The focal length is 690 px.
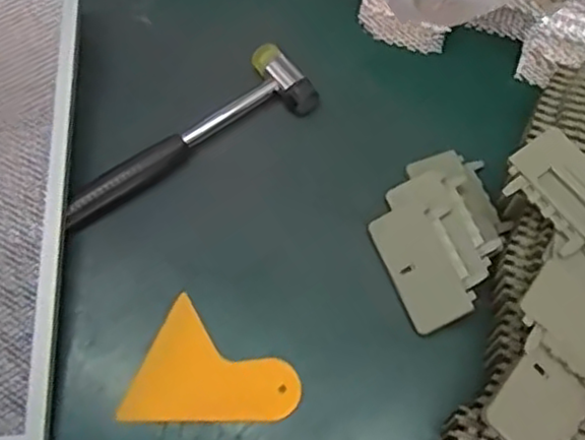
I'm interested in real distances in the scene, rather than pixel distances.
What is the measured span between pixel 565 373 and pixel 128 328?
271 mm

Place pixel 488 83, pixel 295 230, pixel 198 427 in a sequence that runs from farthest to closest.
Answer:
pixel 488 83 > pixel 295 230 > pixel 198 427

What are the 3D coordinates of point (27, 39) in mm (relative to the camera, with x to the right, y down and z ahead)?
(-196, -136, 520)

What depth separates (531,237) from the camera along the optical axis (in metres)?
0.45

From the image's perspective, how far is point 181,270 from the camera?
0.48m

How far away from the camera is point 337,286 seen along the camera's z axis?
47.5cm

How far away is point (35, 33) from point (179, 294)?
0.745ft

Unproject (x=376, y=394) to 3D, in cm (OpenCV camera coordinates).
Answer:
(5.4, 11.0, 44.9)

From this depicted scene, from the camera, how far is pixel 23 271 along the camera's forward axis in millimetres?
466

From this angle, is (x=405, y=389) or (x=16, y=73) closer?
(x=405, y=389)

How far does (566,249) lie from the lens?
0.42 metres

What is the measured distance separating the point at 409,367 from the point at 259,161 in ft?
0.60

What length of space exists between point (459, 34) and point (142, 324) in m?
0.34

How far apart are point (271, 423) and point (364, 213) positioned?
0.15 meters

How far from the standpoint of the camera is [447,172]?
0.49m

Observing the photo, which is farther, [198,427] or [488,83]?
[488,83]

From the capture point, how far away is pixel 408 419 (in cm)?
44.4

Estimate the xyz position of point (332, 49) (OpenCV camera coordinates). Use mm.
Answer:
(33, -140, 553)

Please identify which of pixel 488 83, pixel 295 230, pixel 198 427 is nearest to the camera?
pixel 198 427

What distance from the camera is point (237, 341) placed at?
0.46 metres

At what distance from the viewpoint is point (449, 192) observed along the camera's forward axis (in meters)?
0.48

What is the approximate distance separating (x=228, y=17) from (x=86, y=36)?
0.12m

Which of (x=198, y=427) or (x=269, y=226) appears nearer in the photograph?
(x=198, y=427)
